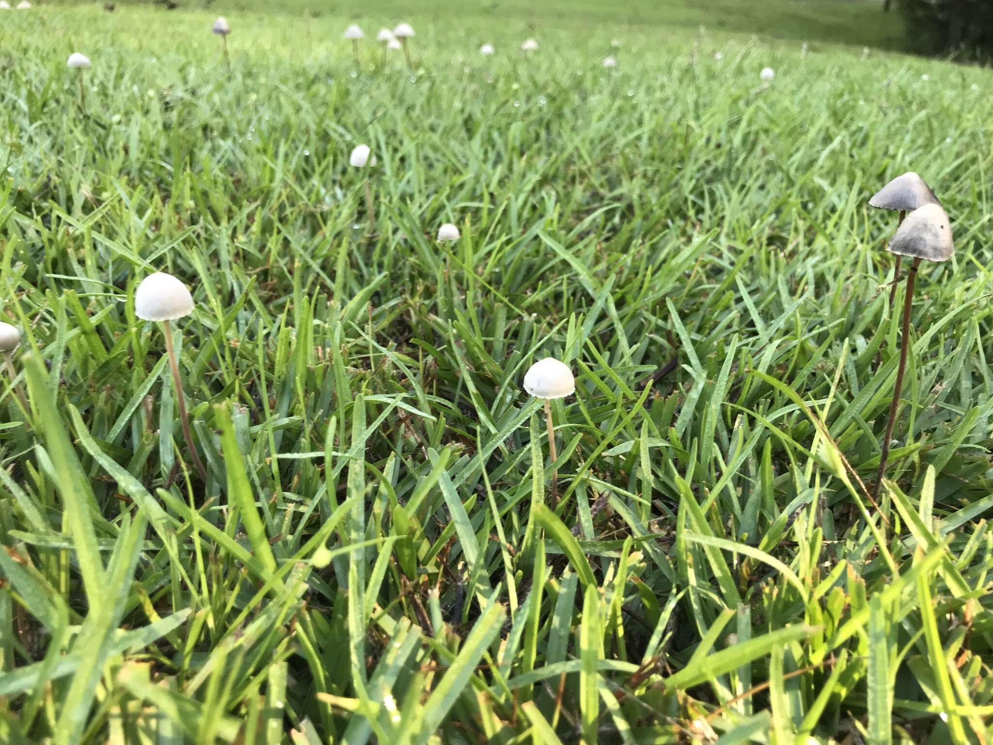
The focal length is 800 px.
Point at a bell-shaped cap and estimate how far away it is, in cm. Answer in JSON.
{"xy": [924, 234], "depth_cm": 23.1}
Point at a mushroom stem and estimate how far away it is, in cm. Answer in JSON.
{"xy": [899, 378], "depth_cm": 24.9}
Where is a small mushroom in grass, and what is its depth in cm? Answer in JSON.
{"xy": [918, 246], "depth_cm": 23.2}
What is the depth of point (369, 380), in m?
0.288
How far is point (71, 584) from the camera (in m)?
0.215
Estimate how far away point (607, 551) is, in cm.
23.1
